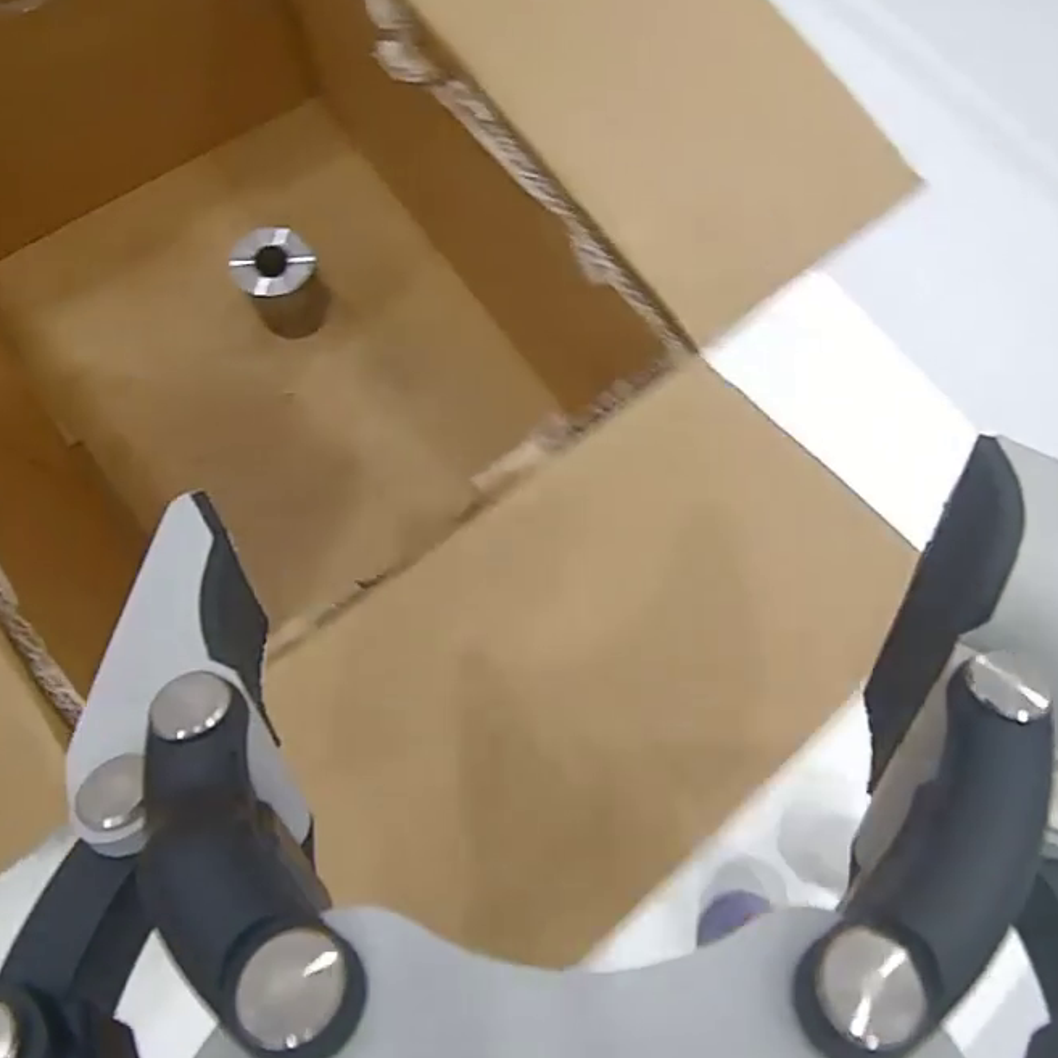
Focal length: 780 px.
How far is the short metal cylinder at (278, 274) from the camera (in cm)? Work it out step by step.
Actual span ≈ 6.0 cm
Edges: (248, 232), (317, 327)
Span in the image = √((317 − 248)² + (327 − 232)²) = 117 px
Distance = focal length × actual span ÷ span in the image = 780 × 6.0 ÷ 117 = 40.0 cm
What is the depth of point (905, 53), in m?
1.427
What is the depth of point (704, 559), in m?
0.261
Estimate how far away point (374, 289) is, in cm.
44.7
